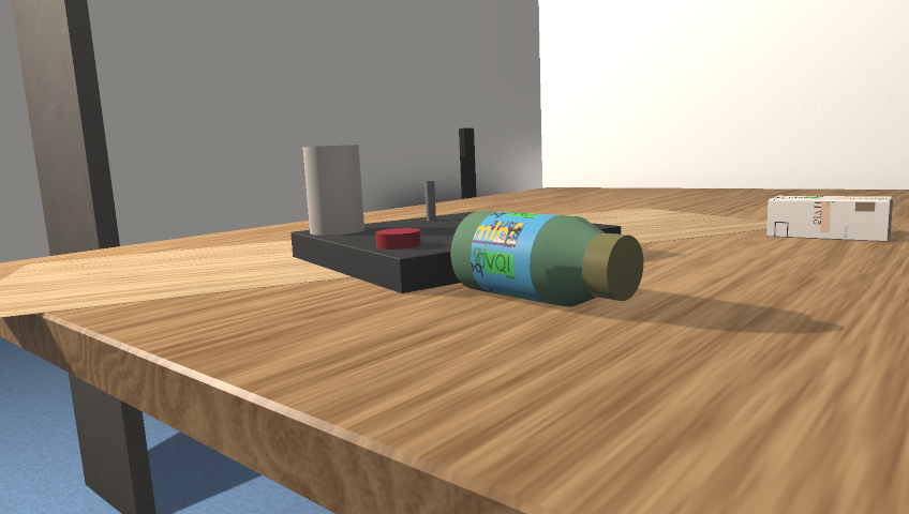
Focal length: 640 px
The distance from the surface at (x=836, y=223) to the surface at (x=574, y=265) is 28.9 cm.
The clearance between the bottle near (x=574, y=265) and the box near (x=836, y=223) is 24.2 cm.
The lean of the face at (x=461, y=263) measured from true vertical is 9 deg.
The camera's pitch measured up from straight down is 80 deg.
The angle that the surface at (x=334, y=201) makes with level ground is 90 deg.
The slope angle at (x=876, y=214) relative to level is 90 deg.
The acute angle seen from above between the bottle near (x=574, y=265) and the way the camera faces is 42 deg.
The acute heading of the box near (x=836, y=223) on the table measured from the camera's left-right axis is 37 deg.
